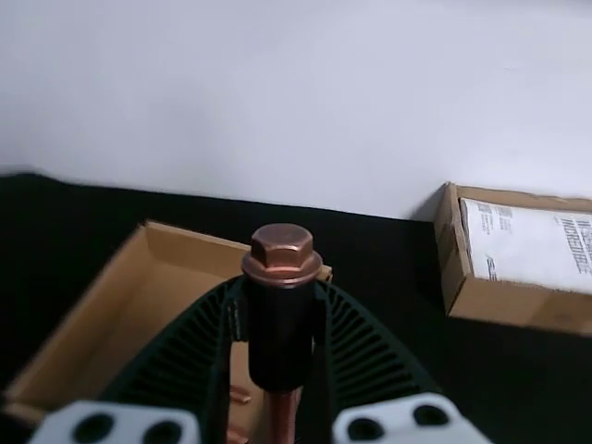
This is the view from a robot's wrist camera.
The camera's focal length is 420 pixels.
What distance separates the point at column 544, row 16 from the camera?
Around 282 millimeters

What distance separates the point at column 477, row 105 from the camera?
Around 325 millimeters

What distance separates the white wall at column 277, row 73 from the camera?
Around 322 millimeters

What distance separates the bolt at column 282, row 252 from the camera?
Around 113 millimeters

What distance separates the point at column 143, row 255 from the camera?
Around 336 millimeters

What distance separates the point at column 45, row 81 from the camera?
Around 345 millimeters

